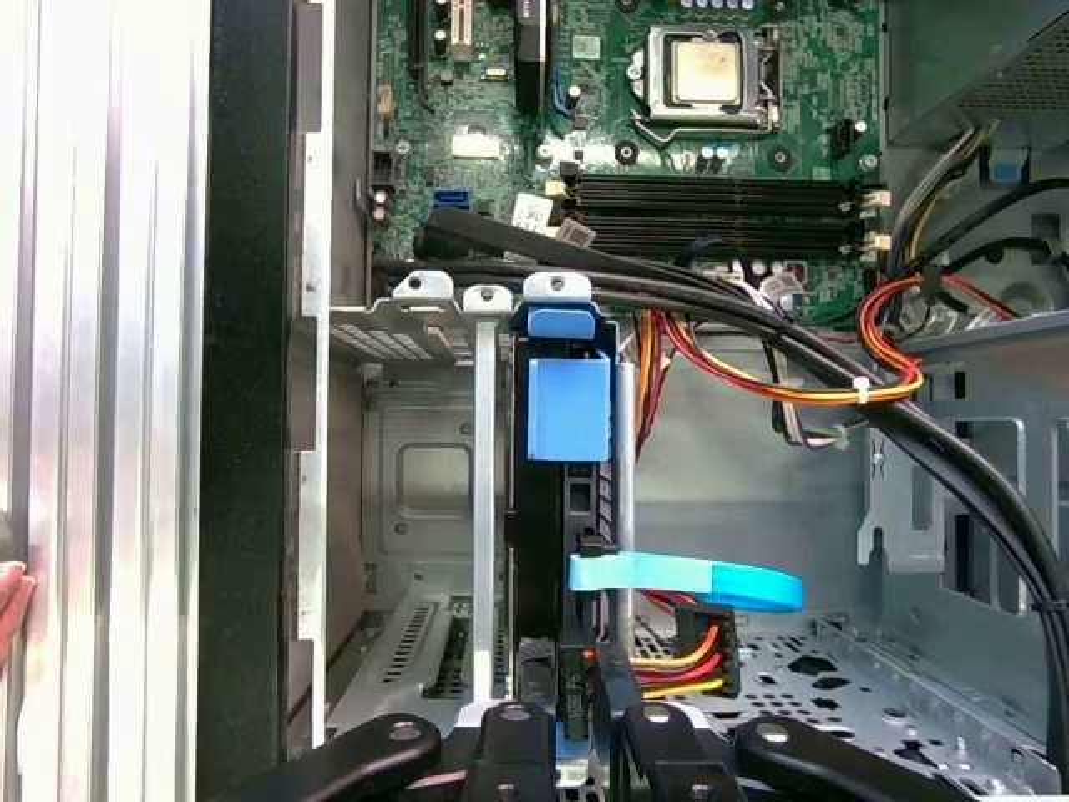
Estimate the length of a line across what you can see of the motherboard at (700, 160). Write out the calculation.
Actual span ≈ 24.3 cm
Edges: (373, 160), (879, 160)
Span in pixels = 879 - 373 = 506 px
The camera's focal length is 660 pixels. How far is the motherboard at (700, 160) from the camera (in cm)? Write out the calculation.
Depth = focal length × actual span / span in pixels = 660 × 24.3 / 506 = 31.7 cm
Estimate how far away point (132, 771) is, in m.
0.32
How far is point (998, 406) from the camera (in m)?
0.24
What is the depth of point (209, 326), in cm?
14.9
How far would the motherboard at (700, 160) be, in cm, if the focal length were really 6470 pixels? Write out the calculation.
Depth = focal length × actual span / span in pixels = 6470 × 24.3 / 506 = 310.7 cm
